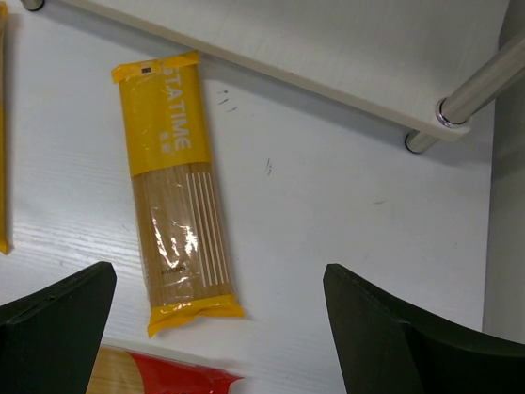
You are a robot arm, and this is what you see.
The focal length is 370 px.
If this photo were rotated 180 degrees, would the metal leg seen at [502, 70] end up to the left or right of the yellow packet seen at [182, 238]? left
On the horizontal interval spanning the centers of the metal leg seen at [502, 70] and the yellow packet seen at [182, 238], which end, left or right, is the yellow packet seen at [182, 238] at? left
